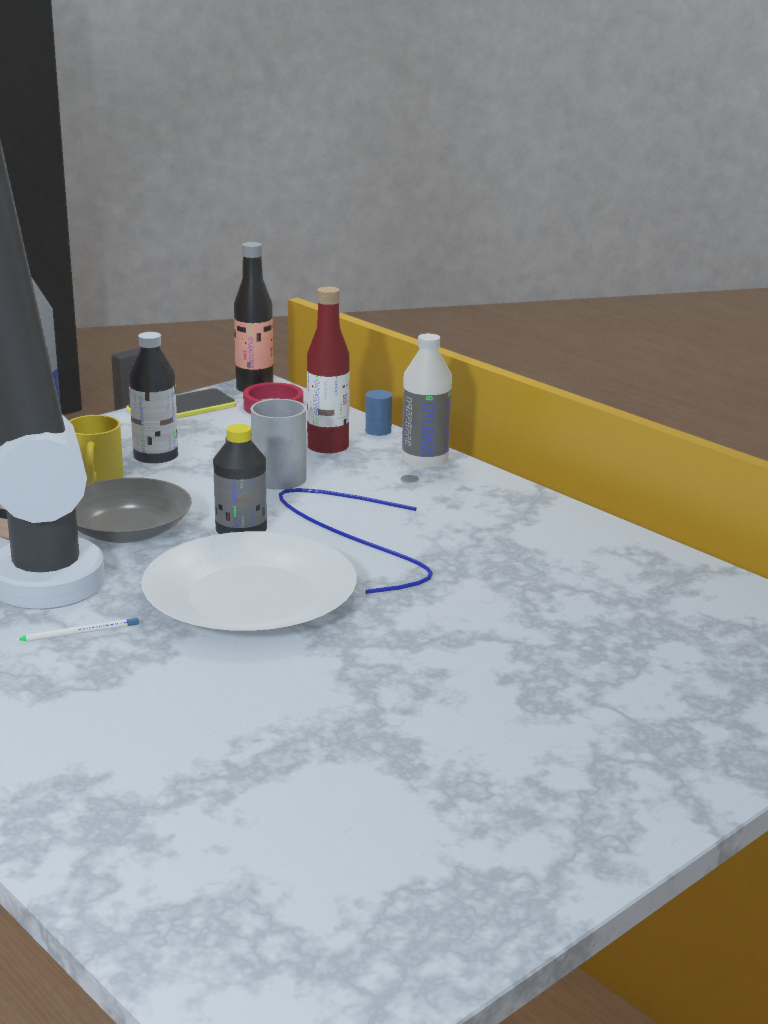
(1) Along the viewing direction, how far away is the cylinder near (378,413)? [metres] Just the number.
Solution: 2.1
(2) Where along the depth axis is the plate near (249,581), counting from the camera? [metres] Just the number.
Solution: 1.6
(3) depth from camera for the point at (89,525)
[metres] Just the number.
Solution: 1.8
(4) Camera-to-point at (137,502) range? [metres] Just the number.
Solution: 1.8
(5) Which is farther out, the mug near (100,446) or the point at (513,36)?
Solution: point at (513,36)
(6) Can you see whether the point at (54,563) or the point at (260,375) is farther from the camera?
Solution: point at (260,375)
